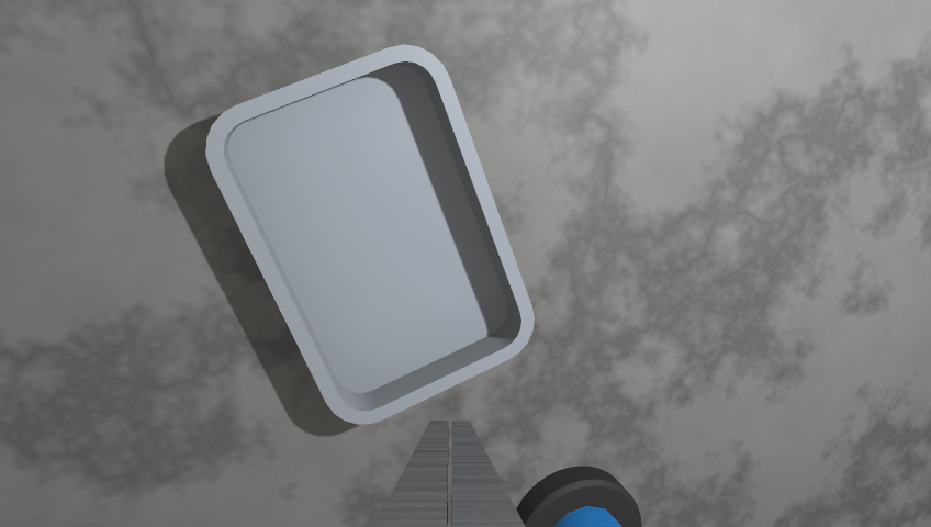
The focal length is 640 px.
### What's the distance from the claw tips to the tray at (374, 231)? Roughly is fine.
Approximately 10 inches.

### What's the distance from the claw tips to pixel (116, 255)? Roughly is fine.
Approximately 11 inches.

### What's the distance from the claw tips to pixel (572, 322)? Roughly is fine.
Approximately 12 inches.

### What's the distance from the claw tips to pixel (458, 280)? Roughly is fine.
Approximately 10 inches.

